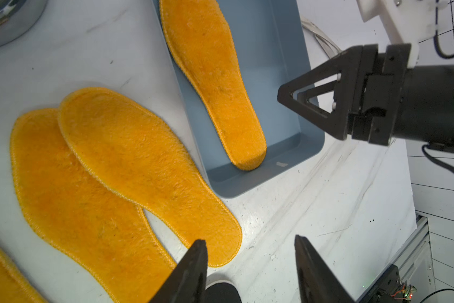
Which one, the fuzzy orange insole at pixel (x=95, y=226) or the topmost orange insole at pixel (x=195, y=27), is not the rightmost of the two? the fuzzy orange insole
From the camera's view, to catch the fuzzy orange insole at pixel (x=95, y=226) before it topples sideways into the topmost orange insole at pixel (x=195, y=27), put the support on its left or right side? right
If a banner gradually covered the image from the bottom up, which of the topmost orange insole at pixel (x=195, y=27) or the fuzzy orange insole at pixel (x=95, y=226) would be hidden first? the fuzzy orange insole
